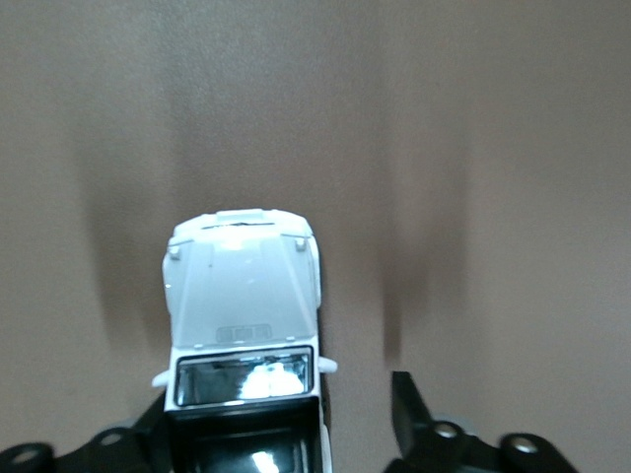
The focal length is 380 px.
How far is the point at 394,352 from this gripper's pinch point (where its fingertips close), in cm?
4.6

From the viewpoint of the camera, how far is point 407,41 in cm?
14.4

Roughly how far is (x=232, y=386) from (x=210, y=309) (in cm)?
2.6

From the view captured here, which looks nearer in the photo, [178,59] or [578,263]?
[178,59]

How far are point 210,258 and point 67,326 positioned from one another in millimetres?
71

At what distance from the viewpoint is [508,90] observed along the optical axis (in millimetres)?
151

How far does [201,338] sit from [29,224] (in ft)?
0.256

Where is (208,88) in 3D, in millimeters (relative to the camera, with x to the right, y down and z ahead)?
(-40, -56, 139)

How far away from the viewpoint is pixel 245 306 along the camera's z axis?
130mm

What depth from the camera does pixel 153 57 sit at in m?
0.135

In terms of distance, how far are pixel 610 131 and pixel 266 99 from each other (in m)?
0.143

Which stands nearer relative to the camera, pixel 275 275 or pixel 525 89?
pixel 275 275

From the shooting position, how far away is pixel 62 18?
0.130 metres

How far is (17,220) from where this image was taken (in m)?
0.139

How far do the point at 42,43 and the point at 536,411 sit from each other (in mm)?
252

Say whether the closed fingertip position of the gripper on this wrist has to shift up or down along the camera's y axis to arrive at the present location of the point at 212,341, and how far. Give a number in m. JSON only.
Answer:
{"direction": "up", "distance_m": 0.028}

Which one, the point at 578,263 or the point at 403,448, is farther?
the point at 578,263

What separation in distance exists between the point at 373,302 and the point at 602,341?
0.369 feet

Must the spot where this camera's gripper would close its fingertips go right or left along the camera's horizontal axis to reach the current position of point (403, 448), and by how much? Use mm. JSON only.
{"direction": "right", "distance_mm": 39}

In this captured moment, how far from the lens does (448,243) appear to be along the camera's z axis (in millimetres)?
159

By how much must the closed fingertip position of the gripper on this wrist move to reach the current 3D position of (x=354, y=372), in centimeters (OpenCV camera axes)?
(2.6, -0.5, 0.0)

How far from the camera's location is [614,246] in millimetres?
168

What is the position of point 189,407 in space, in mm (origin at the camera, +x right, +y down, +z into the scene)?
(-42, 54, 123)

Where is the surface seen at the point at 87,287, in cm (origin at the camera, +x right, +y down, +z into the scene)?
(-8.9, 1.8, 14.6)

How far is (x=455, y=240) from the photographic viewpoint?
159mm
